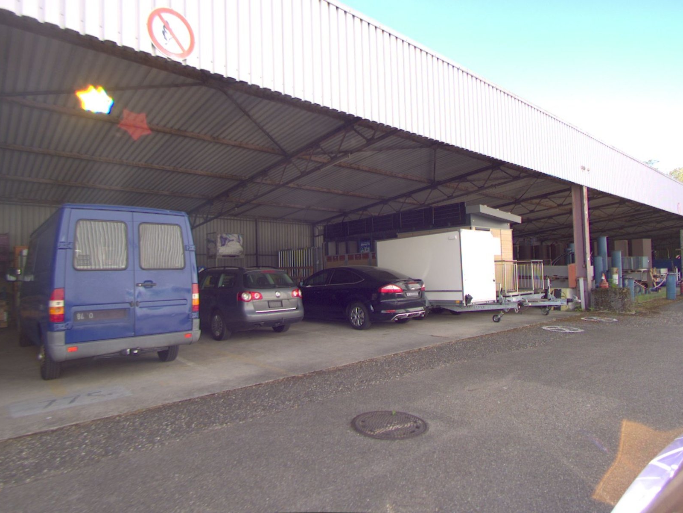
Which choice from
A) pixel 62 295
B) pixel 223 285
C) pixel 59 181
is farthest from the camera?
pixel 59 181

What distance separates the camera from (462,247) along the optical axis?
11028 mm

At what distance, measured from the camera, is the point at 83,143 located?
1111 cm

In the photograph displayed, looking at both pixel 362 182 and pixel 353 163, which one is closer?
pixel 353 163

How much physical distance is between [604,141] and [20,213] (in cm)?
2121

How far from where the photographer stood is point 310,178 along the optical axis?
16498 millimetres

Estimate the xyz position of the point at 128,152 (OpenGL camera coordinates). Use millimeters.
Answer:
(-6184, 2901, -12022)

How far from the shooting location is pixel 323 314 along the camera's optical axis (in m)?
11.0

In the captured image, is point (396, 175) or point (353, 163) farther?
point (396, 175)

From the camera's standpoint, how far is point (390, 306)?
31.4 feet

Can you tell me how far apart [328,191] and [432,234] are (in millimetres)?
7467

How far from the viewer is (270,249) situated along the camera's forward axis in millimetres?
22560

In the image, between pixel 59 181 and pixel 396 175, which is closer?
pixel 59 181

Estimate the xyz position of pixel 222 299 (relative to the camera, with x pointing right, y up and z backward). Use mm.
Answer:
(-2458, -856, -8634)

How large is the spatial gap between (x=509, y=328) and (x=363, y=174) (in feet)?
28.7

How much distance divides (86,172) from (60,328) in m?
10.2

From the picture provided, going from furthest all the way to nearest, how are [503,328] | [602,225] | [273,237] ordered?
[602,225]
[273,237]
[503,328]

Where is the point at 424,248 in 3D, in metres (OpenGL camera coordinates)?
(2.31, 0.23, -11.97)

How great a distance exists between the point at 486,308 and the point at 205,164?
9537mm

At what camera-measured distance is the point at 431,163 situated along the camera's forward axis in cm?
1599

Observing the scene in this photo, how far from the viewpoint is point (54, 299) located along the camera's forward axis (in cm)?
501

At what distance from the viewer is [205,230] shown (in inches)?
794

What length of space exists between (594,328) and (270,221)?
16273 millimetres
